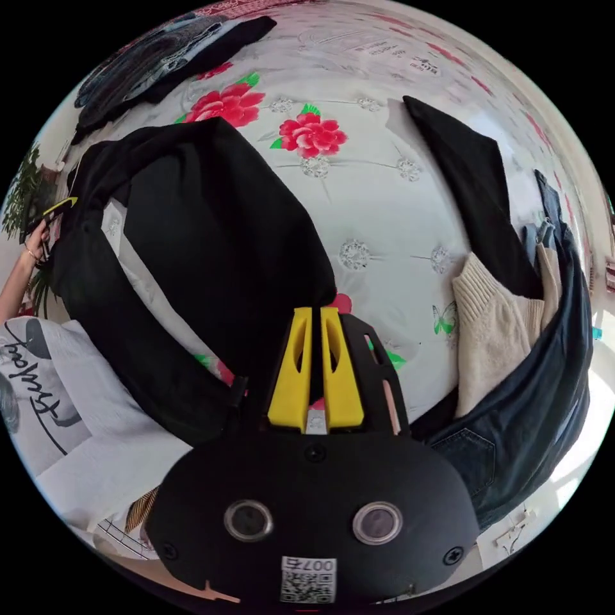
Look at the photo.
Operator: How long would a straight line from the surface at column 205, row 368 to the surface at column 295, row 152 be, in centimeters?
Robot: 43.9 centimeters
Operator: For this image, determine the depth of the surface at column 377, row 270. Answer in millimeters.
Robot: 284 millimeters
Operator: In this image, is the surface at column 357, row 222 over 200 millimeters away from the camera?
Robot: yep
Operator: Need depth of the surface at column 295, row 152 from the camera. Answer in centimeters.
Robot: 24.1 centimeters
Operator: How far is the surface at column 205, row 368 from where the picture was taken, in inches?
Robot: 12.4 inches
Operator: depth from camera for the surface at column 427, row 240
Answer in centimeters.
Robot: 27.3 centimeters
